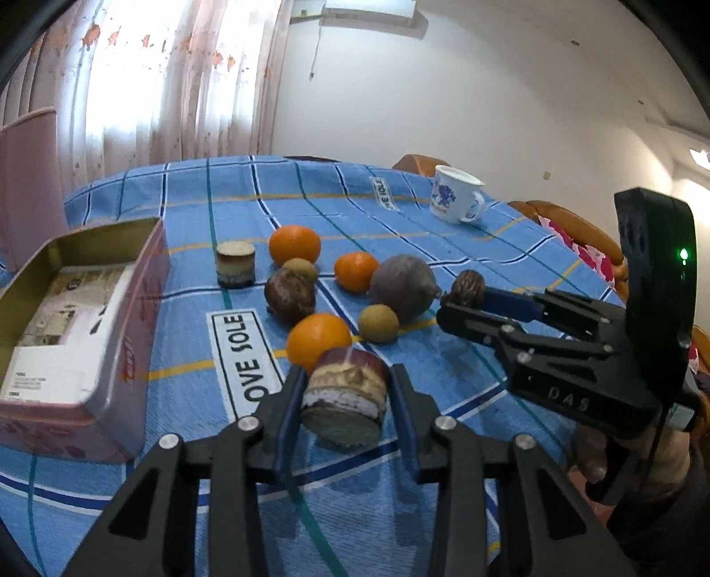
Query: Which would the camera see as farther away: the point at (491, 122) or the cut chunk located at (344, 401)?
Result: point at (491, 122)
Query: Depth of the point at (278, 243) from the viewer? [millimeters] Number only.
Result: 218
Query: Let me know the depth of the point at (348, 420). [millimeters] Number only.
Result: 91
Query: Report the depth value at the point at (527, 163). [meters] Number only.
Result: 2.09
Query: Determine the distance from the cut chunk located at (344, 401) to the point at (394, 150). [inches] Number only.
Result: 103
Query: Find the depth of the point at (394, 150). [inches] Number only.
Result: 87
